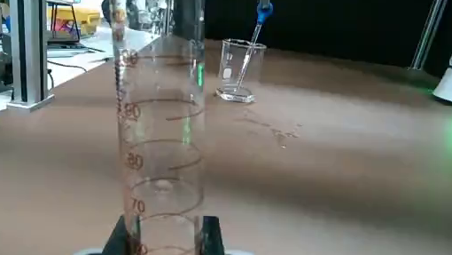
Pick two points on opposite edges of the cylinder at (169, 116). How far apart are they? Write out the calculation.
True size ≈ 2.8 cm
Edges: (118, 116), (203, 116)
Apparent size = 203 - 118 = 85 px
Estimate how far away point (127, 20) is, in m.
0.10
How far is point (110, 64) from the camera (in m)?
0.92
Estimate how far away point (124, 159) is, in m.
0.12
